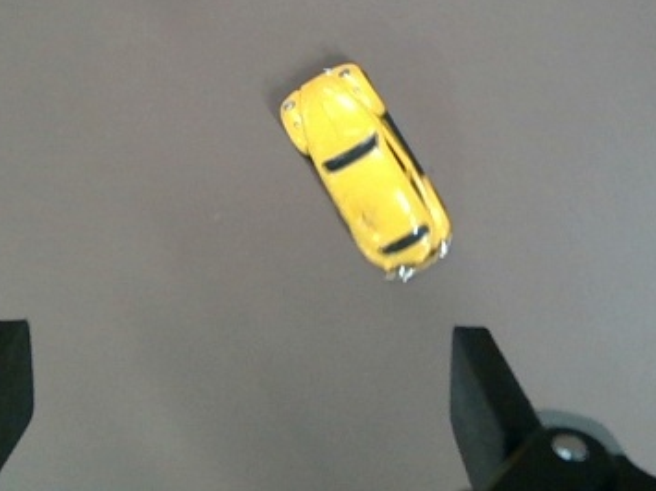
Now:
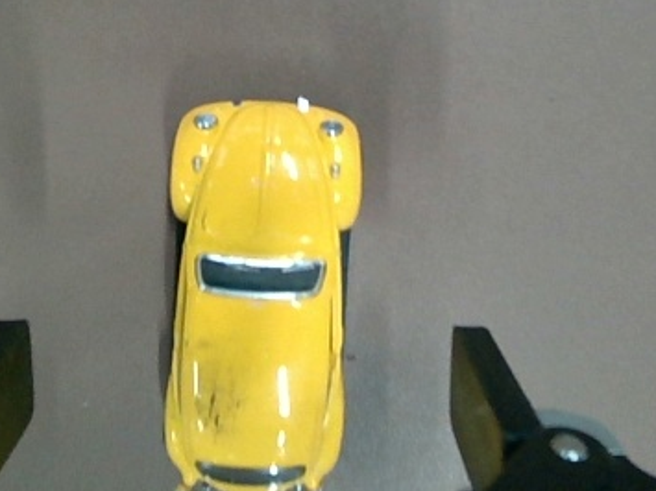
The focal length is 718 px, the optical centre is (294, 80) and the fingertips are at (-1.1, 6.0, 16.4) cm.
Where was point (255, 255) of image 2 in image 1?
[344, 147]
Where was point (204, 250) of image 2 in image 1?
[322, 159]
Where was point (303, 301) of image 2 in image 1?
[376, 153]
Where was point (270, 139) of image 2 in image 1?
[320, 94]
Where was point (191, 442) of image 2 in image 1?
[369, 240]
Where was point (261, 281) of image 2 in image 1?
[353, 156]
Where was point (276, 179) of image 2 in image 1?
[333, 110]
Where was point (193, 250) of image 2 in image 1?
[318, 162]
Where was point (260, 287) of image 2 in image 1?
[354, 158]
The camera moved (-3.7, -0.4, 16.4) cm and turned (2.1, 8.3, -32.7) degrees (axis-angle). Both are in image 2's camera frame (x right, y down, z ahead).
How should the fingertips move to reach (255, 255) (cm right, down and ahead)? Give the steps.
Same point in image 1: (344, 147)
Lens distortion: small
With the camera's turn undone = (344, 147) rotated by (-2.1, -8.3, 32.7) degrees = (193, 160)
Shift in y = 160 - 255 = -95 px
Pixels from centre = 160 - 80 = 80 px
Depth = (focal length × move down - pixels from centre × move ahead) / shift = (718 × (-0.4) - 80 × 16.4) / (-95) = (-287.2 - 1312) / (-95) = -1599.2 / (-95) = 16.8 cm
Right of the camera = (x - centre x) × depth / focal length = (255 - 294) × 16.8 / 718 = -0.9 cm
Down from the camera = (y - centre y) × depth / focal length = (255 - 80) × 16.8 / 718 = 4.1 cm
Offset = (right, down, depth) - fingertips = (-0.9, 4.1, 16.8) - (-1.1, 6.0, 16.4) = (0.2, -1.9, 0.4) cm
Would the fingertips close on that exact spot? maybe
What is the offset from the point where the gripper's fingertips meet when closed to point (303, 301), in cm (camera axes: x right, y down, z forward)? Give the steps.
Same point in image 1: (376, 153)
Lens distortion: small
With the camera's turn undone = (376, 153) rotated by (-2.1, -8.3, 32.7) degrees = (217, 182)
Shift in y = 182 - 301 = -119 px
Pixels from centre = 182 - 80 = 102 px
Depth = (focal length × move down - pixels from centre × move ahead) / shift = (718 × (-0.4) - 102 × 16.4) / (-119) = (-287.2 - 1672.8) / (-119) = -1960 / (-119) = 16.5 cm
Right of the camera = (x - centre x) × depth / focal length = (303 - 294) × 16.5 / 718 = 0.2 cm
Down from the camera = (y - centre y) × depth / focal length = (301 - 80) × 16.5 / 718 = 5.1 cm
Offset = (right, down, depth) - fingertips = (0.2, 5.1, 16.5) - (-1.1, 6.0, 16.4) = (1.3, -0.9, 0.1) cm
Would the fingertips close on that exact spot? yes
